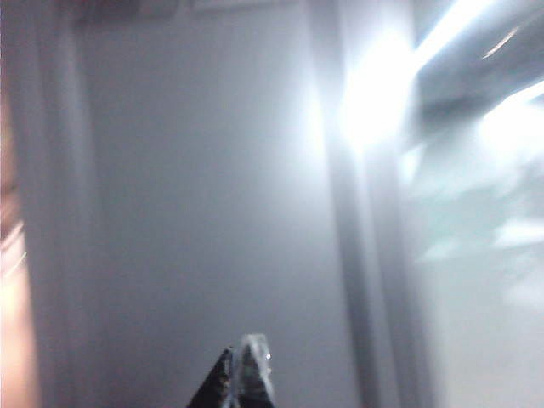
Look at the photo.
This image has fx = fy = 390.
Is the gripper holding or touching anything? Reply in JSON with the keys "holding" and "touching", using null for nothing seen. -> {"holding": null, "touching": null}
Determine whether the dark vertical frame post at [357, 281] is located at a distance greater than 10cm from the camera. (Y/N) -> Y
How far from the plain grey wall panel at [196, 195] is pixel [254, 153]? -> 5.9cm
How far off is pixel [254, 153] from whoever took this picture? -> 32.2cm
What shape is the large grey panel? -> It looks like a flat, upright rectangle.
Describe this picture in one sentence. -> A blurry close view of a flat grey panel with upright frame strips beside it, a bright glare near the top, and the tip of a dark and silvery object at the bottom edge.
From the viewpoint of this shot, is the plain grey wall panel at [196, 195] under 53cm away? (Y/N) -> Y
